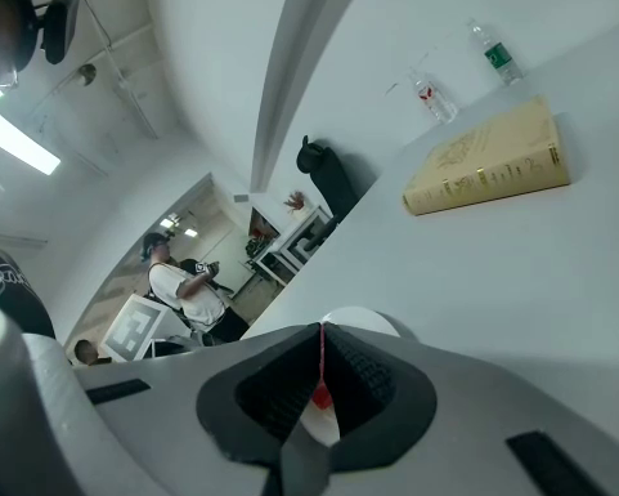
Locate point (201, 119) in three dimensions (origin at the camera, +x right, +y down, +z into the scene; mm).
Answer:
(-1183, -1334, 1696)

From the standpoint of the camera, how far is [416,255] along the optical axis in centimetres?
21.9

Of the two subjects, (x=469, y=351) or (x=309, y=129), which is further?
(x=309, y=129)

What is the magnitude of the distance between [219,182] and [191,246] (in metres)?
2.726

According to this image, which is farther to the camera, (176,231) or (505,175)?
(176,231)

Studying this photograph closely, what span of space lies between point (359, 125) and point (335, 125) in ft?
0.536

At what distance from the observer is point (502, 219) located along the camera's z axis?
0.138m

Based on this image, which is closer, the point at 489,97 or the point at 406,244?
the point at 406,244

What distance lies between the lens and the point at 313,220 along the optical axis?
1.797m

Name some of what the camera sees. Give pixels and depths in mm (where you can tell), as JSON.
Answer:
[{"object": "plate", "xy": [363, 322], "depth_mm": 193}, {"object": "small bottle", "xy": [494, 54]}]

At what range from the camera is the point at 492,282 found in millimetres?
114

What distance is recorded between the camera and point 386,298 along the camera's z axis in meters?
0.210

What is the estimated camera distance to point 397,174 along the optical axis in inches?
21.39

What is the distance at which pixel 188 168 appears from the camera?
2339 millimetres

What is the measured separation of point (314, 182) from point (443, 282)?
1348 millimetres

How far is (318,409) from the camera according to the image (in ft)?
0.484

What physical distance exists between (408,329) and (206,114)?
7.183 ft

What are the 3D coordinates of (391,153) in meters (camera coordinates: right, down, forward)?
(0.404, -0.462, 0.844)
